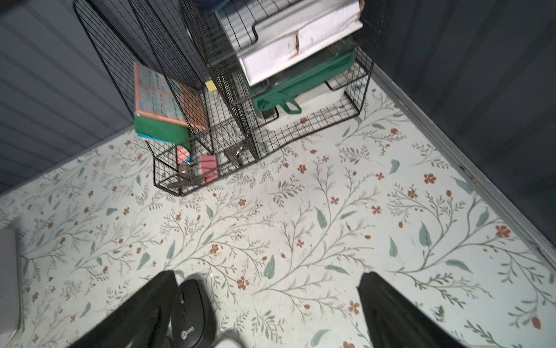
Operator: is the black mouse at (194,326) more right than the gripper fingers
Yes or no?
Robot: No
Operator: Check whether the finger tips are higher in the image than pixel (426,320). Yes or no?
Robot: Yes
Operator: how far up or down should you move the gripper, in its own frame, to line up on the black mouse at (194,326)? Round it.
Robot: 23 centimeters down
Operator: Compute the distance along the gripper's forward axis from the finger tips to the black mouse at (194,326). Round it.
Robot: Around 10 centimeters
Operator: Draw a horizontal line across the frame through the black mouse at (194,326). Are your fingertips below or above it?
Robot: Above
